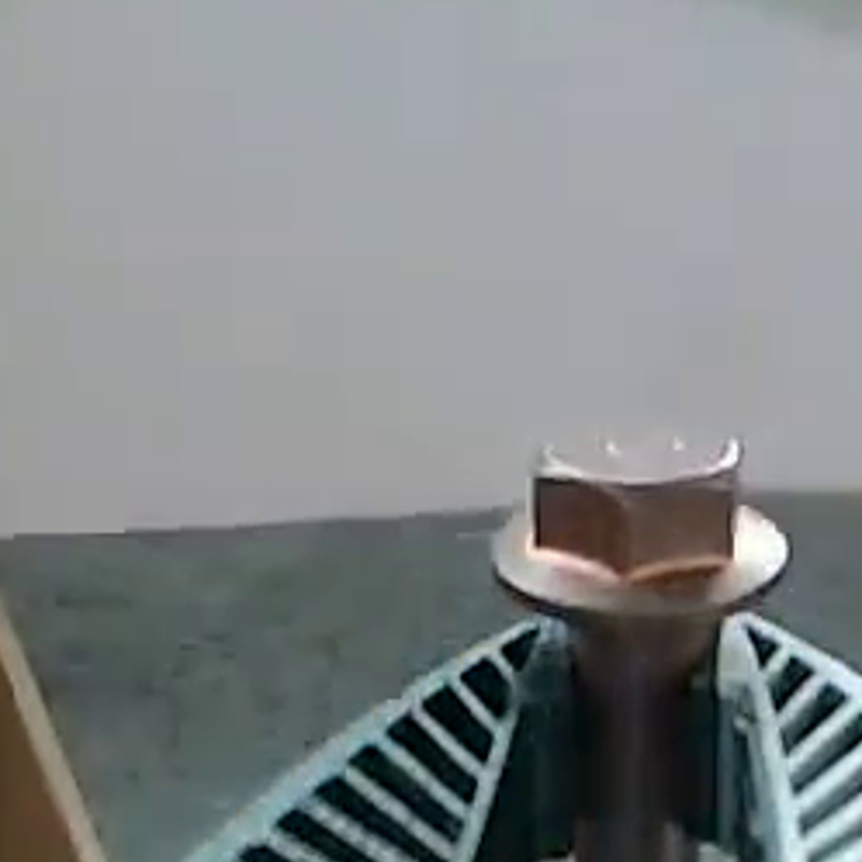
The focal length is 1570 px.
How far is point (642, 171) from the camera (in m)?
0.54
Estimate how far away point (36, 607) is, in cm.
45.6
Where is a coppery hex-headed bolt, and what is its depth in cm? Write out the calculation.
Pixel: (645, 510)
Opposite edges: (531, 510), (735, 510)
Span in the image = 735 - 531 = 204 px
Actual span ≈ 1.6 cm
Depth = focal length · actual span / span in the image = 1570 · 1.6 / 204 = 12.3 cm
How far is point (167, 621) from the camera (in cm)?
47.1
